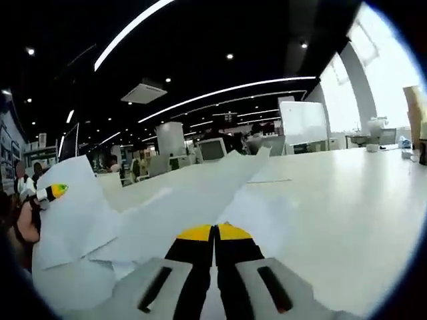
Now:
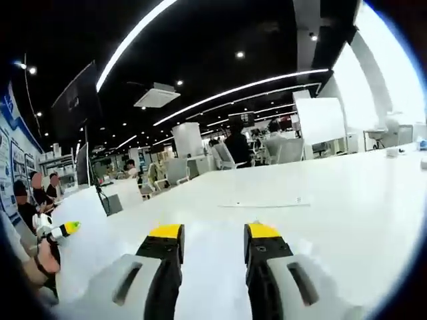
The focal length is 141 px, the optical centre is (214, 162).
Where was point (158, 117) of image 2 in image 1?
[143, 114]
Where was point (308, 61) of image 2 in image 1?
[296, 68]
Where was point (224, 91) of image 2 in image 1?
[211, 92]
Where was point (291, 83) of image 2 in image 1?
[277, 88]
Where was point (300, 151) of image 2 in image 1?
[281, 149]
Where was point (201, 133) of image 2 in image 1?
[184, 133]
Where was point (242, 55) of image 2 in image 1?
[232, 57]
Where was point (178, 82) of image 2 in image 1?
[166, 79]
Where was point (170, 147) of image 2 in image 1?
[152, 147]
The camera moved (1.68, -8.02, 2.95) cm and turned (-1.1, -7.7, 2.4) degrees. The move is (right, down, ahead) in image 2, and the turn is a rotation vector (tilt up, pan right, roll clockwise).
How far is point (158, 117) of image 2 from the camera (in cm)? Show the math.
Match in image 1: (143, 114)
Lens distortion: too large to triangulate
Depth by eye: about 489.4 cm
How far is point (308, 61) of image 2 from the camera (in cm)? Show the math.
Match in image 1: (296, 68)
Lens distortion: too large to triangulate
Depth by eye: about 234.3 cm
